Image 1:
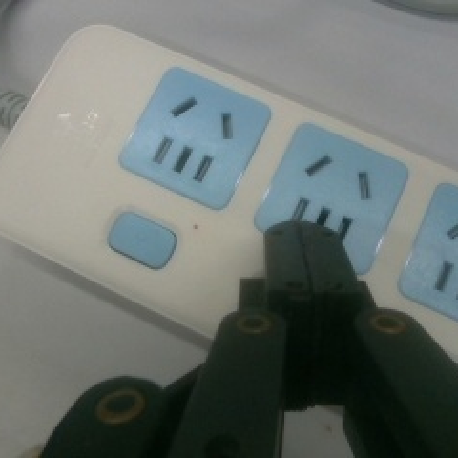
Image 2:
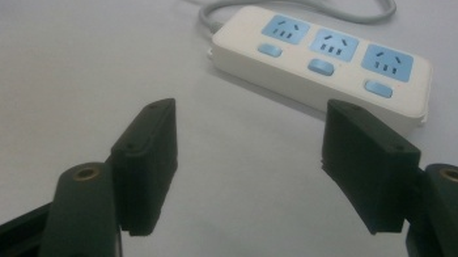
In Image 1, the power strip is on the left.
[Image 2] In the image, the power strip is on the right.
